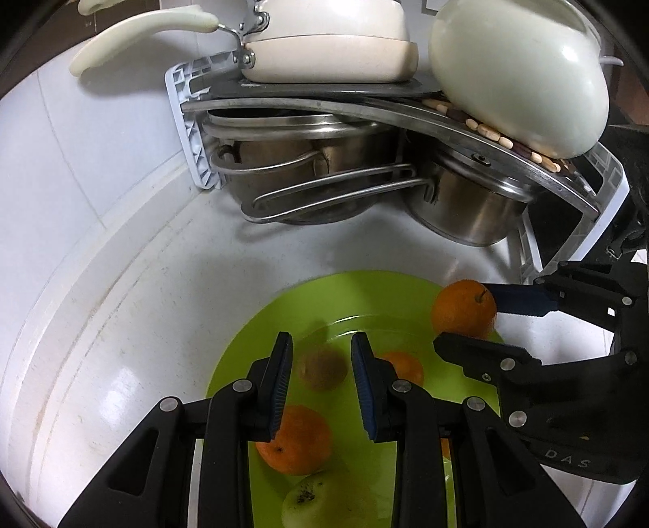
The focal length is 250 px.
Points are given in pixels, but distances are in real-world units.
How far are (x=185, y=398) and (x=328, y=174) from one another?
0.650ft

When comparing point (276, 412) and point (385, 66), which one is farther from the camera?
point (385, 66)

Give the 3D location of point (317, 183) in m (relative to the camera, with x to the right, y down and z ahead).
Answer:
(-0.003, -0.066, 0.173)

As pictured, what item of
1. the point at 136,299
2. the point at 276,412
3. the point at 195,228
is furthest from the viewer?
the point at 195,228

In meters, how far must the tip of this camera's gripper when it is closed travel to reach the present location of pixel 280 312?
0.048

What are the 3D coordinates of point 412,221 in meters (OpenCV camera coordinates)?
(0.098, -0.057, 0.252)

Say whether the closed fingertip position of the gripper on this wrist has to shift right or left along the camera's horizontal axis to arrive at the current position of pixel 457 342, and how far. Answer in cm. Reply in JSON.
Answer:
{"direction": "right", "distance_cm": 6.7}

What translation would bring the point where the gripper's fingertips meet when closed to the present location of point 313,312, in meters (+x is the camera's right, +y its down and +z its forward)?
(-0.006, -0.008, 0.043)

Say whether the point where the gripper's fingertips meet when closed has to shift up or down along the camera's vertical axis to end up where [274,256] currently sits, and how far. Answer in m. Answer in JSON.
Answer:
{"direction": "up", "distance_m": 0.051}

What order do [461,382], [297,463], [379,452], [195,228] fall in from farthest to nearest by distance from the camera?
[195,228], [461,382], [379,452], [297,463]

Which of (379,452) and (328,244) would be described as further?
(328,244)

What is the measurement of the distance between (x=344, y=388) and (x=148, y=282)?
0.678ft

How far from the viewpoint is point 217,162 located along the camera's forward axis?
14.9 centimetres

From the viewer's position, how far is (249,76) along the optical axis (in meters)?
0.160

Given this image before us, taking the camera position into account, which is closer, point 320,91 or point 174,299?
point 320,91

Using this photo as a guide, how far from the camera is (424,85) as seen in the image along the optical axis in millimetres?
157

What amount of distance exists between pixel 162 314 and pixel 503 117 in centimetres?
30.0

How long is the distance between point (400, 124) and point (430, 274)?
133 mm

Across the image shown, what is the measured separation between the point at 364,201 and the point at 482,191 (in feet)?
0.390

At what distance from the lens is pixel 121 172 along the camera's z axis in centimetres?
18.0

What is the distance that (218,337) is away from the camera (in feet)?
0.578

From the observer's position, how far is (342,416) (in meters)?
0.140

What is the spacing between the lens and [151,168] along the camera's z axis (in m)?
0.215

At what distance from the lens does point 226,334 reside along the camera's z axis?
0.586 feet

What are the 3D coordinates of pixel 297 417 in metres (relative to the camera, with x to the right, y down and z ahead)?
(-0.013, 0.073, 0.111)

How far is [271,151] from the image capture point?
0.168 metres

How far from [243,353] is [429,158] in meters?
0.222
